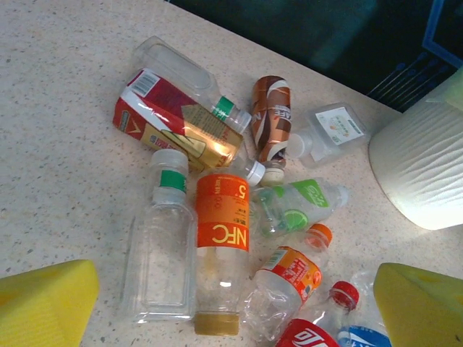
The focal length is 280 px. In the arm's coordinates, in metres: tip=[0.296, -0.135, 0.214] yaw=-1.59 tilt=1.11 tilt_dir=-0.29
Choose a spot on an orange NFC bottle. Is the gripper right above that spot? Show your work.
Orange NFC bottle: pixel (222, 193)
Going straight down, the gripper lands at: (140, 315)
Offset right in the picture ≈ 0.059 m
Offset up in the picture ≈ 0.114 m
Picture right, in the arm's axes = (cos(yaw), sin(yaw)) = (cos(-1.59), sin(-1.59)) = (-0.019, -1.000)
Picture up, in the arm's axes = (-sin(yaw), cos(yaw)) = (1.000, -0.019)
Move = offset right × picture right + offset up × picture up = 0.059 × (-0.019, -1.000) + 0.114 × (1.000, -0.019) = (0.113, -0.061) m
Target = tip + move = (0.296, -0.135) + (0.113, -0.061) = (0.409, -0.196) m
Distance to move = √(0.113² + (-0.061)²) = 0.128 m
Lined up (within 0.02 m)? 0.128 ≥ 0.02, so no
